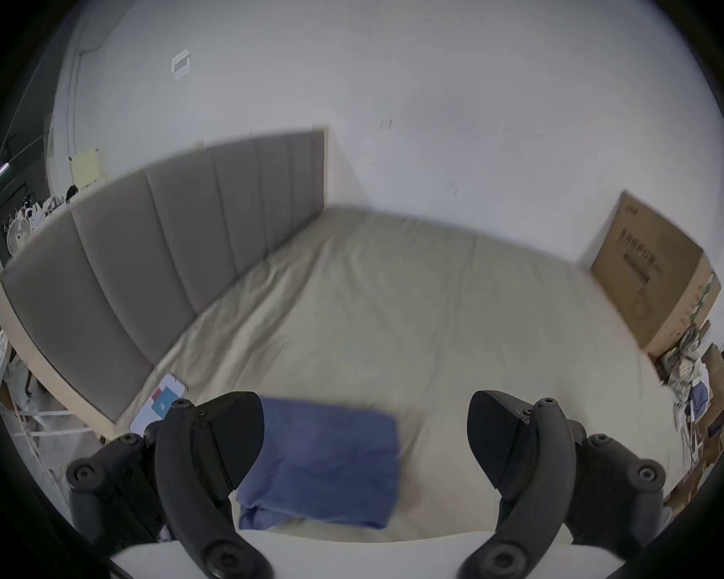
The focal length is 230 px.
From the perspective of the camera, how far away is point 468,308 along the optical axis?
540mm

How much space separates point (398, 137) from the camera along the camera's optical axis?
2.687ft

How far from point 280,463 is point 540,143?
1.274m

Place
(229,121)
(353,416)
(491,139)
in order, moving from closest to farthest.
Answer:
(353,416), (491,139), (229,121)

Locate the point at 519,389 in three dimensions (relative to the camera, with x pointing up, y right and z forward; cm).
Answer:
(-20.4, 31.8, 36.1)

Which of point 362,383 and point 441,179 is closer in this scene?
point 362,383

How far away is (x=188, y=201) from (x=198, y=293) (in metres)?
0.213

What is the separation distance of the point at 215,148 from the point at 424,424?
68.7 centimetres

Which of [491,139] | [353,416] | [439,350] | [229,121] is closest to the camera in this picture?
[353,416]

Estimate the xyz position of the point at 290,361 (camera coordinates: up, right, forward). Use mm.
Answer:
(-135, -135, 401)

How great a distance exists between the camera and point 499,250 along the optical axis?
81.8cm

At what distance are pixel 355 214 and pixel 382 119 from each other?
0.443m

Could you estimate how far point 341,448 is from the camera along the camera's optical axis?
275mm

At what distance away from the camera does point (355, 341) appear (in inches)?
17.63

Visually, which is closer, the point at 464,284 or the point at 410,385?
the point at 410,385

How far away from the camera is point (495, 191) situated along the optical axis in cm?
82.8

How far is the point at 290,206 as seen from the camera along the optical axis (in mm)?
741

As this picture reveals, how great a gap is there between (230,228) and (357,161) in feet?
2.232

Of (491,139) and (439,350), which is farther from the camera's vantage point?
(491,139)

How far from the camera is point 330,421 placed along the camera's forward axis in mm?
306

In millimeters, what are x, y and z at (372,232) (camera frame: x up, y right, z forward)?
(212, 40, 832)

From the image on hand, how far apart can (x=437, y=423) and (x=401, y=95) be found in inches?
42.68

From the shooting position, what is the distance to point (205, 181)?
0.383 meters
